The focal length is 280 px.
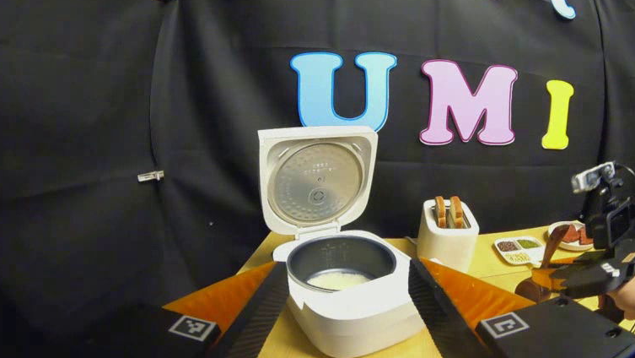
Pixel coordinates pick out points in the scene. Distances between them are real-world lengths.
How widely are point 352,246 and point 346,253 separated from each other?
0.087 feet

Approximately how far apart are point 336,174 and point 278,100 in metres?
0.411

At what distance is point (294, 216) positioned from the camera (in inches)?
21.95

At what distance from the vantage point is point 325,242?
58.1cm

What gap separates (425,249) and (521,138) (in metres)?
0.585

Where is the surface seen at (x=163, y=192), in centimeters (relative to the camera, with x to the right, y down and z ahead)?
(-55.6, 7.2, 86.4)

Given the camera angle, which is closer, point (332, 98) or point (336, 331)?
point (336, 331)

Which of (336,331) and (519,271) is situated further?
(519,271)

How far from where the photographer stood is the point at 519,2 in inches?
22.27

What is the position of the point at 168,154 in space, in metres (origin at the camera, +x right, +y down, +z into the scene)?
(-0.532, -0.081, 0.853)

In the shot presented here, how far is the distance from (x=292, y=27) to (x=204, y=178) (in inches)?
25.68

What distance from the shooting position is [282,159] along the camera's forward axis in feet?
1.589

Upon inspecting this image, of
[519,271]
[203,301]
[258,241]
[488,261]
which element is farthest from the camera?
[258,241]

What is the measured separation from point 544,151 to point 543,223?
35.8 cm

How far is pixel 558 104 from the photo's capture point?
2.201ft

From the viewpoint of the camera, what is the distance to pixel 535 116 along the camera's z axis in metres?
0.707

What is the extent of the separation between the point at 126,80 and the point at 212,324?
905mm

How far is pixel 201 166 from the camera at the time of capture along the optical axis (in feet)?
2.924

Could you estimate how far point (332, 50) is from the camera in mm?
740

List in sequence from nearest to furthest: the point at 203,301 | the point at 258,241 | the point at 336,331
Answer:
the point at 203,301
the point at 336,331
the point at 258,241

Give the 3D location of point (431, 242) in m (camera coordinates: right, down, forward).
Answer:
(0.260, 0.177, 0.578)

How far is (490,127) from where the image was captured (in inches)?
29.53

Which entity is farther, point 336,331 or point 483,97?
point 483,97
